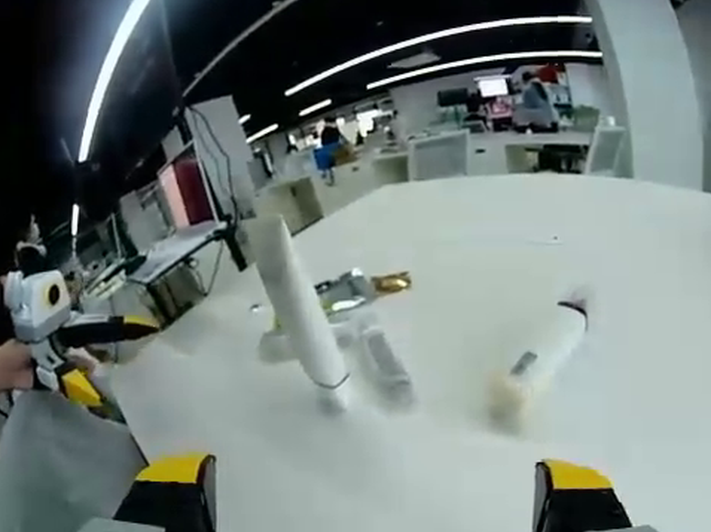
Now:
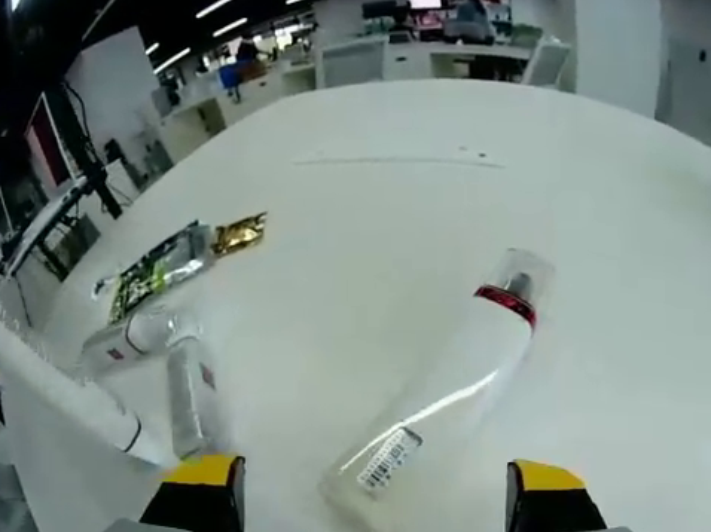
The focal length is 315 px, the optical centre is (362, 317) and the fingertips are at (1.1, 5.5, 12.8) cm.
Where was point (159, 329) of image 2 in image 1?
[343, 330]
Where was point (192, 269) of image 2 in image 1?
[356, 302]
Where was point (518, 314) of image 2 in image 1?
[576, 312]
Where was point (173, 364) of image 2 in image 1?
[374, 341]
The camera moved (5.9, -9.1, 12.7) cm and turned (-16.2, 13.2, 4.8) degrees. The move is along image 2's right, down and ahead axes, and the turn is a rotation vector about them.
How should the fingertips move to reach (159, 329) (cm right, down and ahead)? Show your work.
In image 1: (343, 330)
Lens distortion: too large to triangulate
Estimated depth ≈ 21.3 cm
Right of the camera ≈ -16.2 cm
Down from the camera ≈ 0.9 cm
Offset = (right, down, depth) − fingertips = (-16.2, 0.9, 21.3) − (1.1, 5.5, 12.8) = (-17.3, -4.6, 8.5) cm
Between the fingers? no
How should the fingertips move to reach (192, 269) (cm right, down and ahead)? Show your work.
In image 1: (356, 302)
Lens distortion: too large to triangulate
Estimated depth ≈ 28.5 cm
Right of the camera ≈ -17.4 cm
Down from the camera ≈ -4.9 cm
Offset = (right, down, depth) − fingertips = (-17.4, -4.9, 28.5) − (1.1, 5.5, 12.8) = (-18.5, -10.4, 15.7) cm
Between the fingers? no
